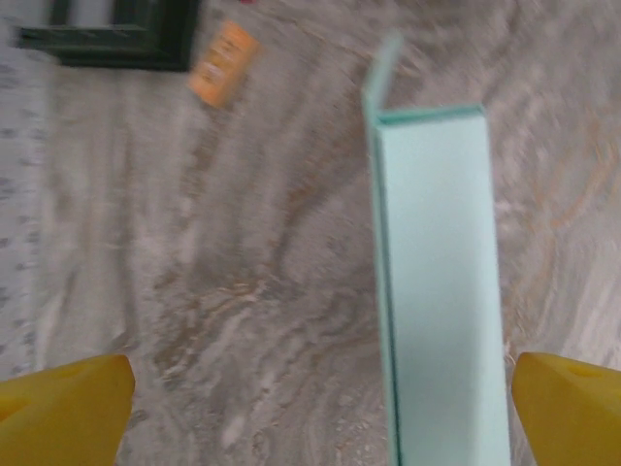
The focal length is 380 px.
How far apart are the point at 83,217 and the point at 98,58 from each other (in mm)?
151

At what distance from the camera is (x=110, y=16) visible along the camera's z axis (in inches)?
11.85

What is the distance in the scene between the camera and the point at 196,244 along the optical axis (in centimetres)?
31.9

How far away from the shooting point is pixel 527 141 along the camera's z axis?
0.730ft

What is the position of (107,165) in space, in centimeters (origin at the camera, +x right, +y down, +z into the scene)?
(-19.9, -6.5, 36.1)

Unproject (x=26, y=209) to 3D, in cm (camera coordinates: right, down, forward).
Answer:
(-31.5, -2.7, 41.0)

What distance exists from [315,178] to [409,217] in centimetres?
13.8

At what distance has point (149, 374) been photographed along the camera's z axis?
340 millimetres

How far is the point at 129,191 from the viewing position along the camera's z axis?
349 mm

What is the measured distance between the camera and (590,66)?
0.689ft

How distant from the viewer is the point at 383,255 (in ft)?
0.491

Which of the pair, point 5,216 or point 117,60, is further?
point 5,216

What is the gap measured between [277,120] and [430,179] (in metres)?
0.174

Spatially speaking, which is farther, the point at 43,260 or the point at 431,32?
the point at 43,260

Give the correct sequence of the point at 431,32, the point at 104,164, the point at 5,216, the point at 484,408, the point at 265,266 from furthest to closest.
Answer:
the point at 5,216 > the point at 104,164 > the point at 265,266 > the point at 431,32 > the point at 484,408

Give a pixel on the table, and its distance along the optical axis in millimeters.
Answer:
(243, 291), 301 millimeters

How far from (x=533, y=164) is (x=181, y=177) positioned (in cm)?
26.3

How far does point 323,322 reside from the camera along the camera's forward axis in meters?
0.274
